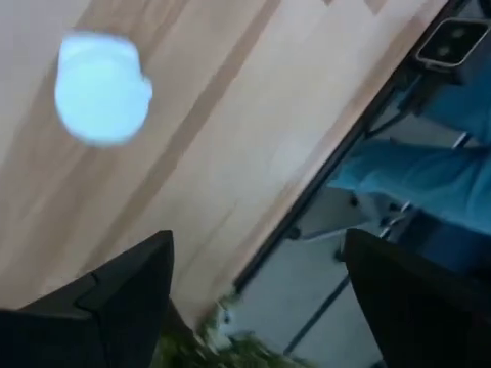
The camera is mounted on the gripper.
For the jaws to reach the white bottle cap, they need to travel 6.5 centimeters to the left, 4.7 centimeters up and 5.4 centimeters forward.
